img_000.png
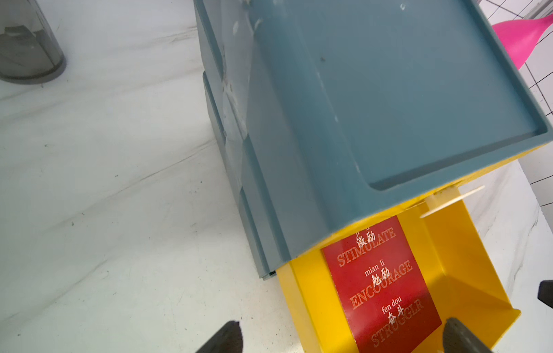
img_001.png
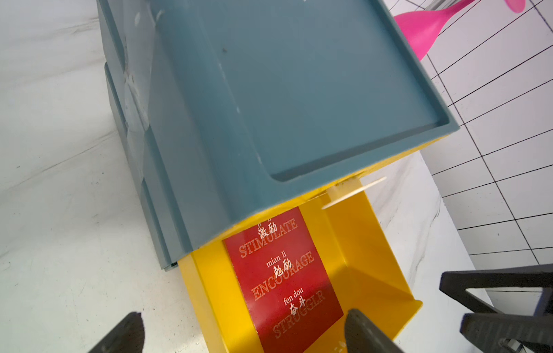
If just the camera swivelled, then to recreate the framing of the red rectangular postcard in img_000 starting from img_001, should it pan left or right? Left.
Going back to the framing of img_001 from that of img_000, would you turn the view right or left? Right.
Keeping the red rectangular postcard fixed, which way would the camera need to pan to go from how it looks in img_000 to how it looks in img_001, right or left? Right.
